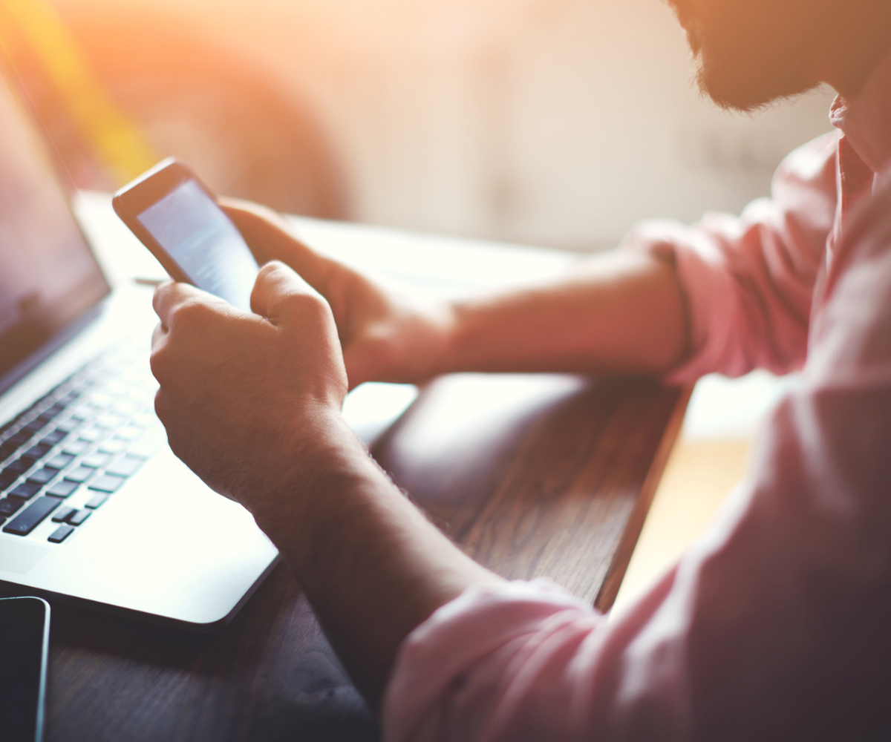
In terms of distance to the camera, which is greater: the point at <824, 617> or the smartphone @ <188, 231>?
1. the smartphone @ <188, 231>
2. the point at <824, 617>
1
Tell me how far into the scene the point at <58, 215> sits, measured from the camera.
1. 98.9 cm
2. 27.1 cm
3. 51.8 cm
3
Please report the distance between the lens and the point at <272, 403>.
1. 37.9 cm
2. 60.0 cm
1
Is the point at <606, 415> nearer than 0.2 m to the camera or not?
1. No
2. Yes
1
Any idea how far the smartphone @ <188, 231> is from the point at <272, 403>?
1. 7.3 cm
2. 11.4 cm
2
